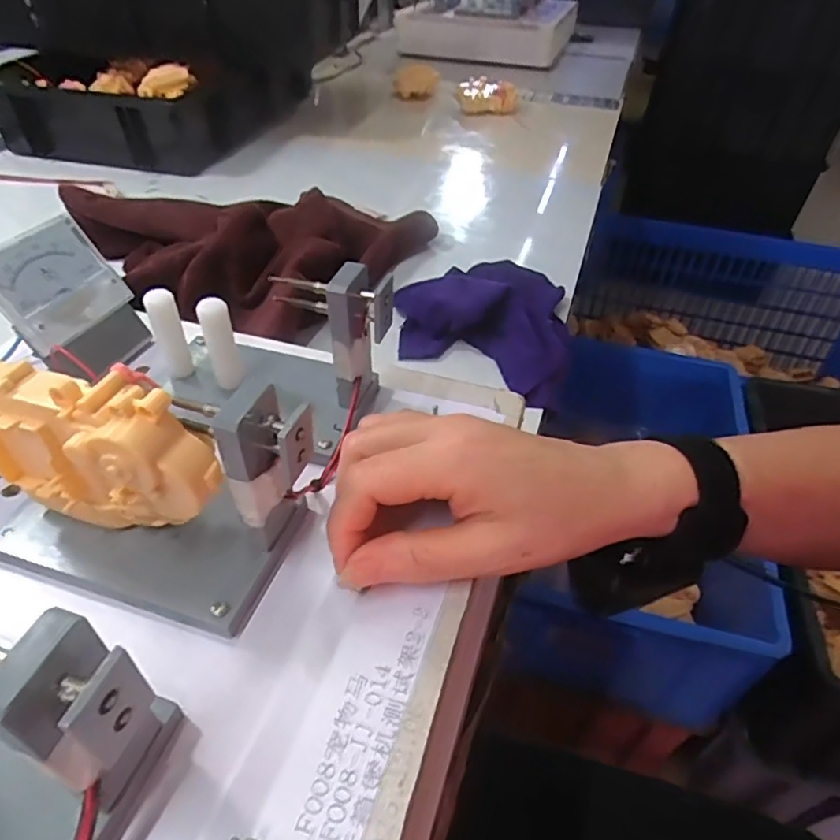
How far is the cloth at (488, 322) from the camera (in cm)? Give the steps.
Opposite edges: (399, 334), (569, 335)
Actual size ≈ 14.7 cm
Apparent size = √((569 − 399)² + (335 − 334)²) = 170 px
Focal length ≈ 590 px
Distance = focal length × actual size ÷ apparent size = 590 × 14.7 ÷ 170 = 51.0 cm
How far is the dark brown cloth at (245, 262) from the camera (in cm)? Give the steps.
Opposite edges: (74, 222), (438, 226)
Actual size ≈ 35.6 cm
Apparent size = √((438 − 74)² + (226 − 222)²) = 364 px
Distance = focal length × actual size ÷ apparent size = 590 × 35.6 ÷ 364 = 57.7 cm
